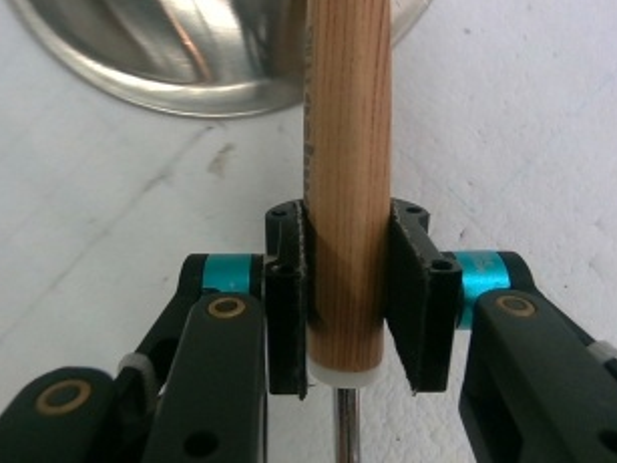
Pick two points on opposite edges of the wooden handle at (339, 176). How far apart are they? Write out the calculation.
Actual size ≈ 1.7 cm
Edge pixels: (306, 176), (388, 176)
Size in pixels = 388 - 306 = 82 px
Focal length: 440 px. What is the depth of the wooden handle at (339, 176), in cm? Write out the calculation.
Distance = focal length × actual size / size in pixels = 440 × 1.7 / 82 = 9.1 cm
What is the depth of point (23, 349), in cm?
13.3
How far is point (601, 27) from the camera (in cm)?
12.5
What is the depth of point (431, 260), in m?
0.074
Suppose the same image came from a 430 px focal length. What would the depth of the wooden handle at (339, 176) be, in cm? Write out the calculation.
Distance = focal length × actual size / size in pixels = 430 × 1.7 / 82 = 8.9 cm
